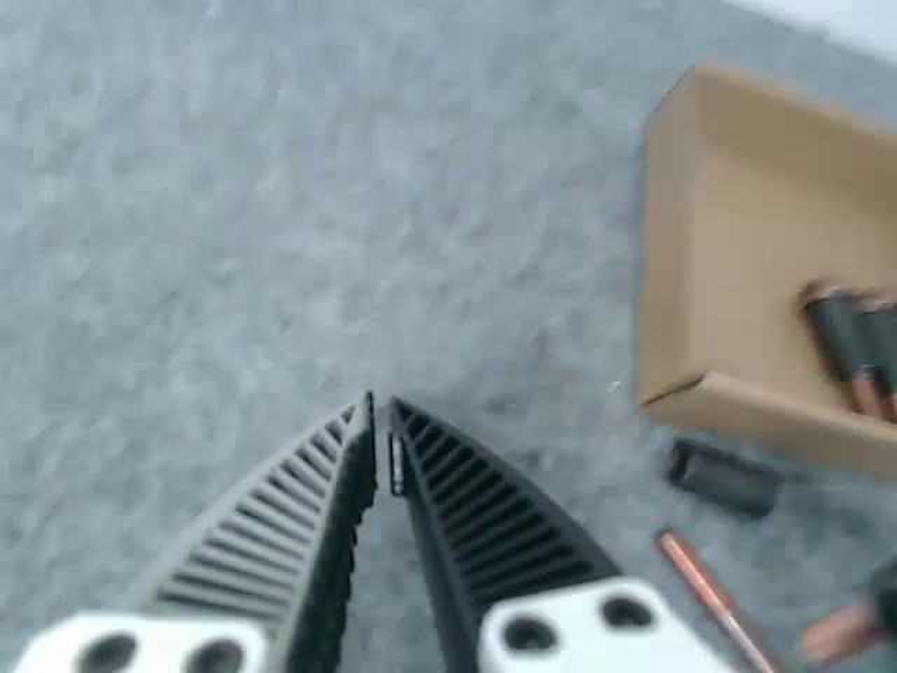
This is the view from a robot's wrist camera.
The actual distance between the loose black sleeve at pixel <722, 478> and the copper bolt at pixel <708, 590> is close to 3.6 cm.
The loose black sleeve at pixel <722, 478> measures 1.9 cm across.
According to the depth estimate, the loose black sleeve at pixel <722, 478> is 21.1 cm from the camera.
